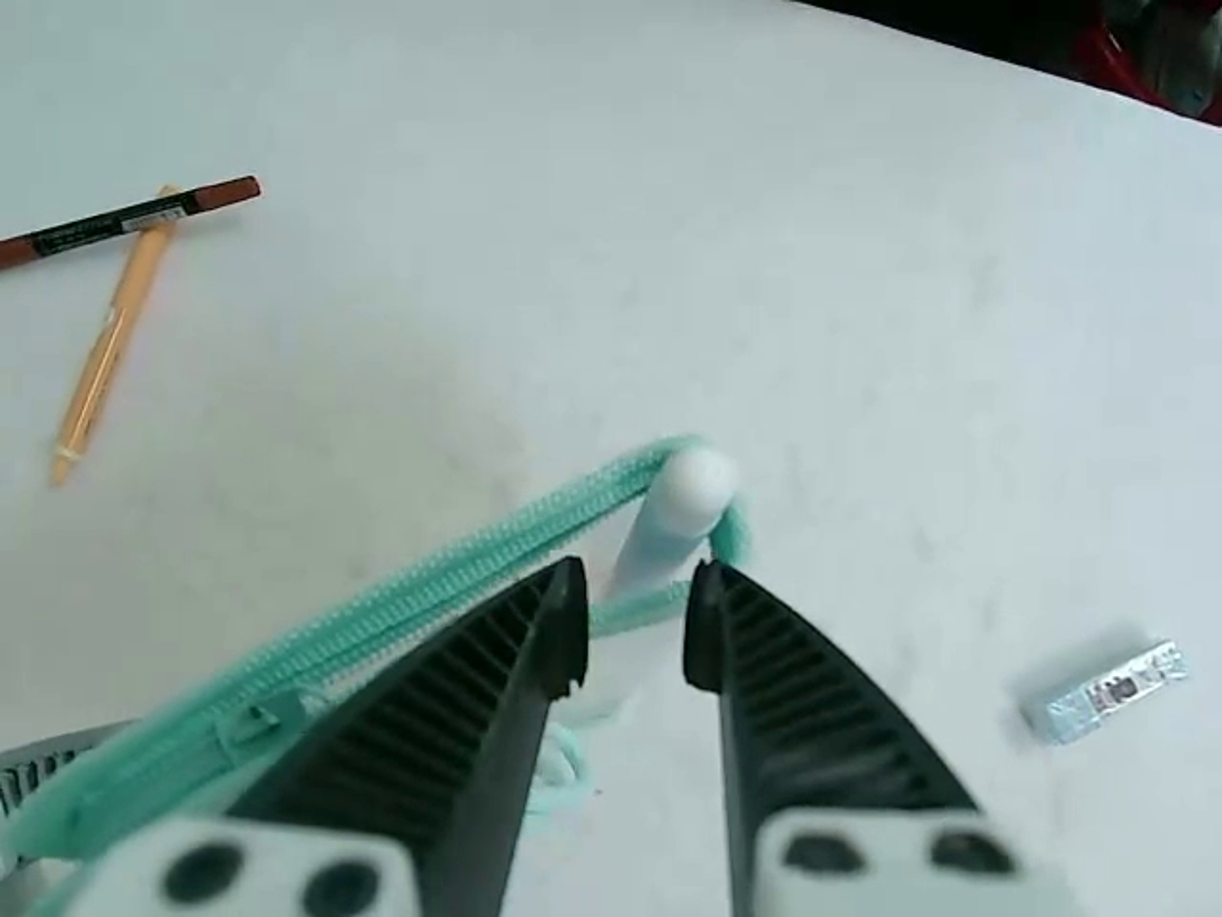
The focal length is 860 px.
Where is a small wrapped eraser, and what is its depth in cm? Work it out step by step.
Pixel: (1108, 690)
Edge pixels: (1032, 729), (1181, 651)
Apparent size = sqrt((1181 - 1032)**2 + (729 - 651)**2) = 168 px
Physical size ~ 7.0 cm
Depth = focal length * physical size / apparent size = 860 * 7.0 / 168 = 35.8 cm
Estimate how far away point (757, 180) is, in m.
0.40
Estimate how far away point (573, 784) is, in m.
0.32
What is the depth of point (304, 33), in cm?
41.5
